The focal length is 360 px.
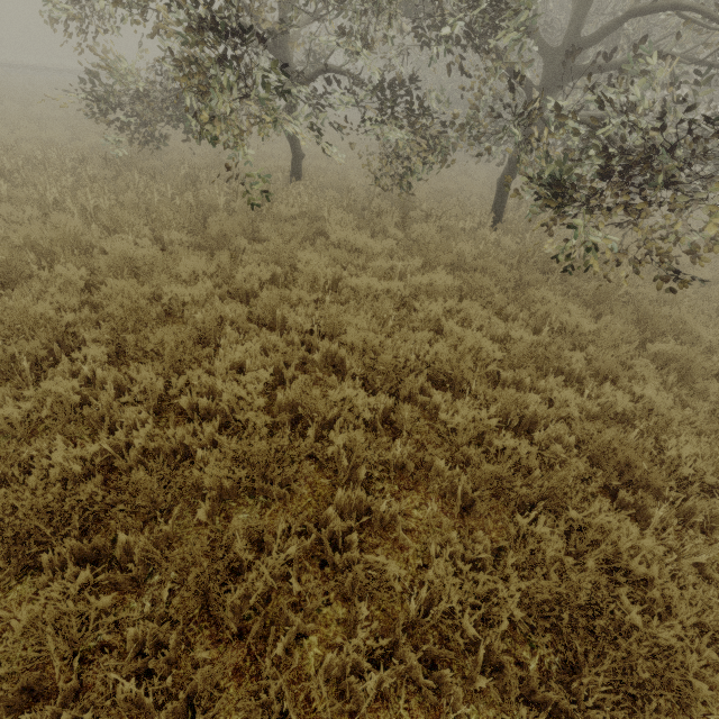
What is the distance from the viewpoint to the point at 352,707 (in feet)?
7.54

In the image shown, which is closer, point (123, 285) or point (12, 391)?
point (12, 391)

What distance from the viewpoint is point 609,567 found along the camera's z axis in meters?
3.32

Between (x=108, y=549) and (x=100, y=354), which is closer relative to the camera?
(x=108, y=549)

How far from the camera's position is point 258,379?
169 inches

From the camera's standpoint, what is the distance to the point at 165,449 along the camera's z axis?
3395mm

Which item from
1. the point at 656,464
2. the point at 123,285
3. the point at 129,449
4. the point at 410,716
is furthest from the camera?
the point at 123,285

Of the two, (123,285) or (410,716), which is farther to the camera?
(123,285)

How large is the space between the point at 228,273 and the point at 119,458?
3661 mm

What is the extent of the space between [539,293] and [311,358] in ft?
14.8

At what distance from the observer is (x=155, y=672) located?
2377 mm

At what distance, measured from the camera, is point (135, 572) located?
2.64 metres

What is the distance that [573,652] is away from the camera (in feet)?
8.29

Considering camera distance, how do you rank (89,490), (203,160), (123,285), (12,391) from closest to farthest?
(89,490) → (12,391) → (123,285) → (203,160)

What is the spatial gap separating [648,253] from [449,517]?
5.83m

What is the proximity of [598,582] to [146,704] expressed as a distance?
3.14 m

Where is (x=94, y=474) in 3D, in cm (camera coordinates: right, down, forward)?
(-246, 107, 334)

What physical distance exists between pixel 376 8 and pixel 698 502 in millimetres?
8629

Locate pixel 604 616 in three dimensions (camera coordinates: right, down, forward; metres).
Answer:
(1.77, 1.85, 2.59)

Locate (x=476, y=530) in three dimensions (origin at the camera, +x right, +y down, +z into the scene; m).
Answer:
(1.12, 1.64, 3.44)

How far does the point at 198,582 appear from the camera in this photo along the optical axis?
8.57 feet

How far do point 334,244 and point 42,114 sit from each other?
16.0 m

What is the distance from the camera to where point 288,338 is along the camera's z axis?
16.8ft
